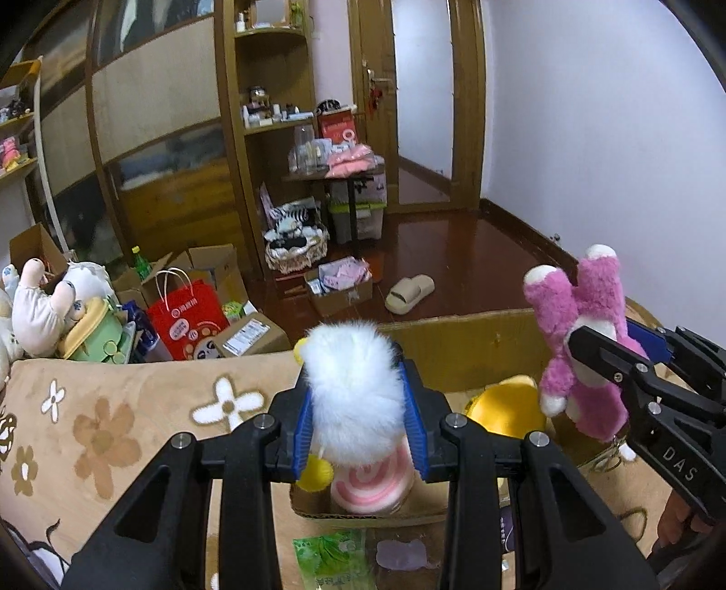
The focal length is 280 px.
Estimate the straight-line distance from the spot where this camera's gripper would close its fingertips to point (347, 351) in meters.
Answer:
0.034

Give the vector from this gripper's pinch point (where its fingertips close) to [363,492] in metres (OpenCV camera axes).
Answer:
(0.003, 0.103, 0.033)

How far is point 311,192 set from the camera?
4.359ft

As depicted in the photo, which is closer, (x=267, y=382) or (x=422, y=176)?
(x=267, y=382)

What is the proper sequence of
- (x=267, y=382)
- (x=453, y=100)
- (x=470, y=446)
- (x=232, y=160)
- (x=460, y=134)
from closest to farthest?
1. (x=470, y=446)
2. (x=267, y=382)
3. (x=232, y=160)
4. (x=453, y=100)
5. (x=460, y=134)

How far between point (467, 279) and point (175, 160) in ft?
4.785

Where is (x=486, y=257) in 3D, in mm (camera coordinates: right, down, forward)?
(697, -214, 1416)

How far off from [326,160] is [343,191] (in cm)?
35.3

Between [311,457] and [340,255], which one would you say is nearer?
[311,457]

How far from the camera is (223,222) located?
1123 millimetres

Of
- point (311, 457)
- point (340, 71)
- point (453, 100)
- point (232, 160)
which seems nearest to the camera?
point (311, 457)

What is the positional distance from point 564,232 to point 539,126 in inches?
24.86

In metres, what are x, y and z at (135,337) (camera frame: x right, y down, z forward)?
(-0.637, 0.116, 0.606)

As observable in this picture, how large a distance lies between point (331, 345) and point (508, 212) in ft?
6.462

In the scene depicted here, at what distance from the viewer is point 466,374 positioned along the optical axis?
26.3 cm

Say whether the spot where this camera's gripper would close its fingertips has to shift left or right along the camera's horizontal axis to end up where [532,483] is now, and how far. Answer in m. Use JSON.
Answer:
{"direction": "right", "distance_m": 0.045}

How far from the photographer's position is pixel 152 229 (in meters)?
1.063

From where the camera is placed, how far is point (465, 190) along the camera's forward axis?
1841mm

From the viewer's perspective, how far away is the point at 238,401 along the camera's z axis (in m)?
0.284

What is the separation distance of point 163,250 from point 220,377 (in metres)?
1.186

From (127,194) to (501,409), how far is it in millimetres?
1534

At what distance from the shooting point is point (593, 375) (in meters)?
0.106

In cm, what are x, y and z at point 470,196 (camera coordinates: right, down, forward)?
(82.2, -74.3, 187.1)

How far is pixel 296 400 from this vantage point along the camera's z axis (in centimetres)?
8.7

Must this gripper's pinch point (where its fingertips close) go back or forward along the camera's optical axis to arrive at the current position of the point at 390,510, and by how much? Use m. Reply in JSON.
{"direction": "forward", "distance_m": 0.032}

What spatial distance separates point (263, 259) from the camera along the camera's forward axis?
1.198 meters
